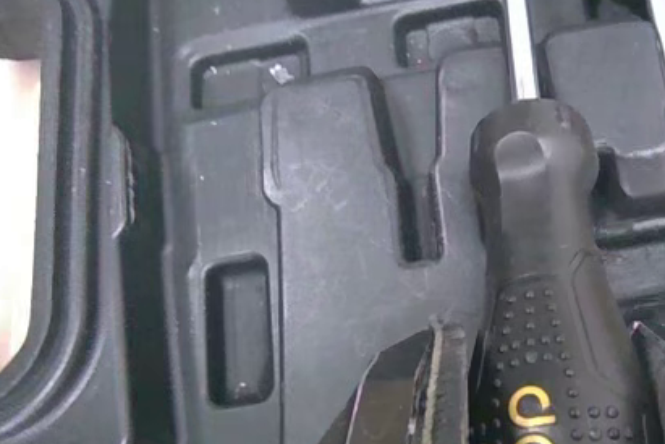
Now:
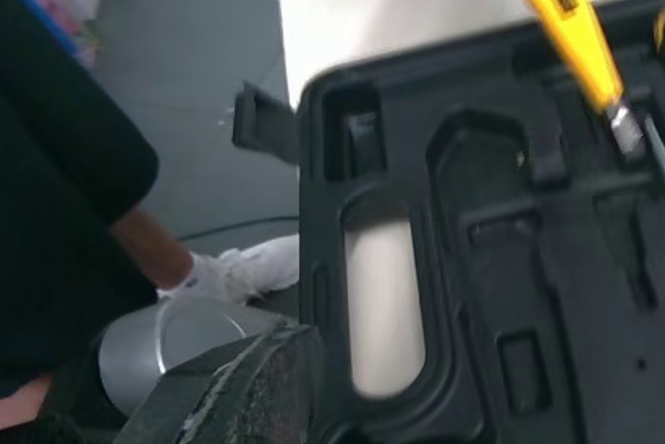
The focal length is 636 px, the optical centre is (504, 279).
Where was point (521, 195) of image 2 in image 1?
[281, 13]
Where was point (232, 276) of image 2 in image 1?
hidden
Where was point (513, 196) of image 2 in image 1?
[265, 16]
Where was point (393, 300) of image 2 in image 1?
hidden
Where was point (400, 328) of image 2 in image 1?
hidden
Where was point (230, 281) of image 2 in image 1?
hidden
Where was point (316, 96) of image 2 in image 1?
out of view
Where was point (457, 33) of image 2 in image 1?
out of view
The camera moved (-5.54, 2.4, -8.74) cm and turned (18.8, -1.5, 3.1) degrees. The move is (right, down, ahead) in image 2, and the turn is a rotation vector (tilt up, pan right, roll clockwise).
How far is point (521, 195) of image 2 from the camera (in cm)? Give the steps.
Same point in image 1: (281, 13)
Lens distortion: small
Without the rotation = (281, 13) rotated by (-18.8, 1.5, -3.1) degrees = (307, 248)
Shift in x = 307 - 521 = -214 px
Pixels from centre = 307 - 504 = -197 px
Depth = (focal length · move right - pixels from centre · move ahead) / shift = (636 · (-5.54) - (-197) · (-8.74)) / (-214) = (-3523.44 - 1721.78) / (-214) = -5245.22 / (-214) = 24.5 cm
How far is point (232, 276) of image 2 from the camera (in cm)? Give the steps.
Same point in image 1: hidden, so can't triangulate
Depth by eye ≈ 101.5 cm
